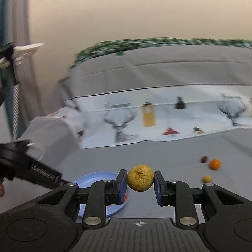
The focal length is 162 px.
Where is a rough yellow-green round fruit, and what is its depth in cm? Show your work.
Position in the image: (140, 178)
Edge pixels: (140, 164), (140, 192)
Size in pixels = 192 - 164 = 28 px
True size ≈ 2.2 cm
Distance from the camera = focal length · true size / size in pixels = 162 · 2.2 / 28 = 12.7 cm
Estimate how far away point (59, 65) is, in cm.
97.4
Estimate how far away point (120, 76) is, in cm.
81.3
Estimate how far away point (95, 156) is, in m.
0.685
